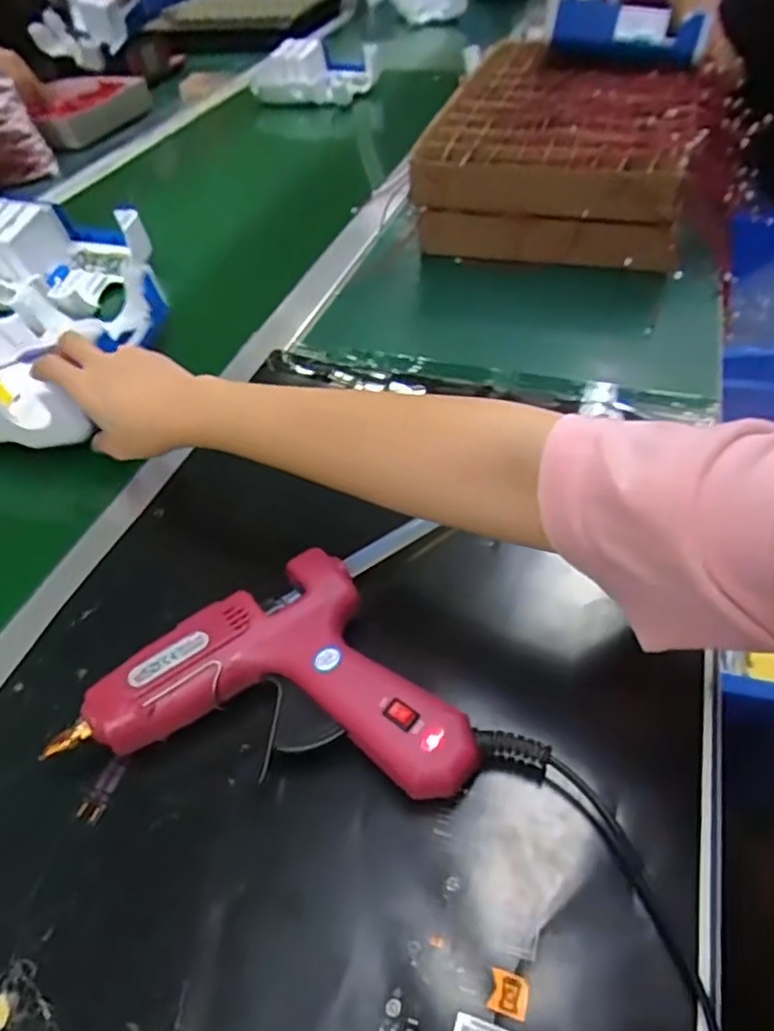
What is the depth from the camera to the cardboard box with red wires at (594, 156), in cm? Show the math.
Edge pixels: (411, 156), (738, 156)
Actual span parallel to the image plane ≈ 36.1 cm
Apparent span = 738 - 411 = 327 px
Focal length ≈ 650 px
Depth = focal length · actual span / apparent span = 650 · 36.1 / 327 = 71.8 cm
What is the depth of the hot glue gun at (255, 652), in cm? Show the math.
Edge pixels: (78, 716), (480, 761)
Actual span parallel to the image plane ≈ 21.0 cm
Apparent span = √((480 - 78)² + (761 - 716)²) = 405 px
Depth = focal length · actual span / apparent span = 650 · 21.0 / 405 = 33.7 cm
